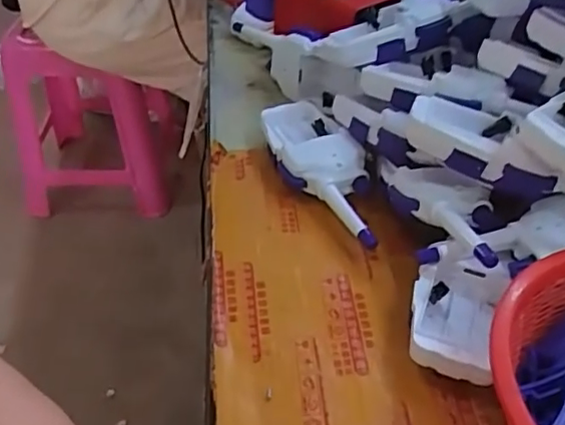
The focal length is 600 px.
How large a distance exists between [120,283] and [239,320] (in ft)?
4.28

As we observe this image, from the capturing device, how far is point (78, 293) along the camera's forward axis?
5.453 feet

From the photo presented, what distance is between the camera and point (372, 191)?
45.7 centimetres

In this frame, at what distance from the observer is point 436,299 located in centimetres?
35.9

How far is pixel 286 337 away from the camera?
0.37 meters

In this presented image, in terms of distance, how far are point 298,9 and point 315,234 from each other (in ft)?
0.88

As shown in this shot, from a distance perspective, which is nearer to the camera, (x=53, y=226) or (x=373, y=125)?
(x=373, y=125)

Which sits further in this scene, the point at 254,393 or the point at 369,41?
the point at 369,41

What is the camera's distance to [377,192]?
457mm

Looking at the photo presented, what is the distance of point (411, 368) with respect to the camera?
0.36 metres

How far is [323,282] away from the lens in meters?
0.40

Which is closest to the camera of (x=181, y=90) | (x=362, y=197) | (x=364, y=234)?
(x=364, y=234)

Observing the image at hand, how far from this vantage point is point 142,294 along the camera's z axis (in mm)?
1610

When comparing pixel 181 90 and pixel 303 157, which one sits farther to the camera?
pixel 181 90

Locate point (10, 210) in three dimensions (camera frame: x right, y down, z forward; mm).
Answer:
(-752, -4, 1648)

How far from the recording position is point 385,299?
0.40 metres

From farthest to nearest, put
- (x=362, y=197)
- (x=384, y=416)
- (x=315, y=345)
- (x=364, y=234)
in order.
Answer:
1. (x=362, y=197)
2. (x=364, y=234)
3. (x=315, y=345)
4. (x=384, y=416)

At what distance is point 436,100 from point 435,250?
10.6cm

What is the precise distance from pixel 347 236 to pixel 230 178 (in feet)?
0.39

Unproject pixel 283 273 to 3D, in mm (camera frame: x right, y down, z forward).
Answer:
(0, 42, 409)

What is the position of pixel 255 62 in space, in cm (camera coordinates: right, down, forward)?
(-2.9, -16.2, 64.3)

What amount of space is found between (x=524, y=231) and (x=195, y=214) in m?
1.11

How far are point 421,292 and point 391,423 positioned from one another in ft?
0.27
